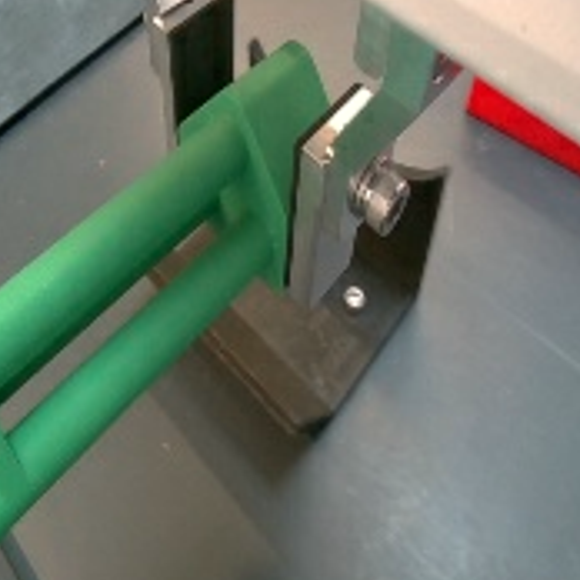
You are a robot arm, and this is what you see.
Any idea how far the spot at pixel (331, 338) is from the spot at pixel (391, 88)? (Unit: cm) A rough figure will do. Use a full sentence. The real-world distance between the spot at pixel (331, 338) and the spot at pixel (391, 88) is approximately 17cm.
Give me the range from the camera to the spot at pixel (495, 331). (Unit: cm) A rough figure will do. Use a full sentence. Looking through the camera, the spot at pixel (495, 331) is about 29cm away.
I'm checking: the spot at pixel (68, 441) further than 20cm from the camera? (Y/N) N
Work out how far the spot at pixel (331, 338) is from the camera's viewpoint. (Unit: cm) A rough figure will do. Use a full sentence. Along the camera's viewing axis, the spot at pixel (331, 338) is 28cm out.
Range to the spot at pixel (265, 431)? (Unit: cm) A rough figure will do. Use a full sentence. The image puts the spot at pixel (265, 431) at a depth of 27cm.
